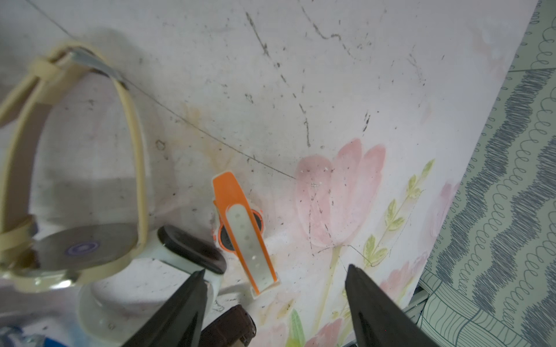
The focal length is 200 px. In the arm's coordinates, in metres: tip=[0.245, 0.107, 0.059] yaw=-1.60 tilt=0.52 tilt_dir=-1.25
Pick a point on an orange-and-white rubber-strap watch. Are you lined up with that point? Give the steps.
Orange-and-white rubber-strap watch: at (243, 228)
Going straight down, the gripper lands at: (270, 270)
Error right in the image ~ -0.012 m
Error up in the image ~ 0.025 m
Image right, in the arm's axes = (cos(yaw), sin(yaw)) = (cos(-1.60), sin(-1.60)) = (-0.029, -1.000)
Image up, in the arm's axes = (-sin(yaw), cos(yaw)) = (1.000, -0.029)
Move = error right * image right + error up * image up = -0.012 * (-0.029, -1.000) + 0.025 * (1.000, -0.029) = (0.025, 0.011) m
Target = tip + move = (0.245, 0.107) + (0.025, 0.011) = (0.270, 0.118) m
Distance to move = sqrt(0.025**2 + 0.011**2) = 0.027 m
Lined up (within 0.02 m)? 0.027 >= 0.02, so no
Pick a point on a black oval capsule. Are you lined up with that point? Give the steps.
Black oval capsule: at (193, 252)
Going straight down, the gripper lands at: (270, 270)
Error right in the image ~ -0.034 m
Error up in the image ~ 0.008 m
Image right, in the arm's axes = (cos(yaw), sin(yaw)) = (cos(-1.60), sin(-1.60)) = (-0.029, -1.000)
Image up, in the arm's axes = (-sin(yaw), cos(yaw)) = (1.000, -0.029)
Move = error right * image right + error up * image up = -0.034 * (-0.029, -1.000) + 0.008 * (1.000, -0.029) = (0.009, 0.034) m
Target = tip + move = (0.245, 0.107) + (0.009, 0.034) = (0.254, 0.141) m
Distance to move = sqrt(0.009**2 + 0.034**2) = 0.035 m
Lined up (within 0.02 m)? 0.035 >= 0.02, so no
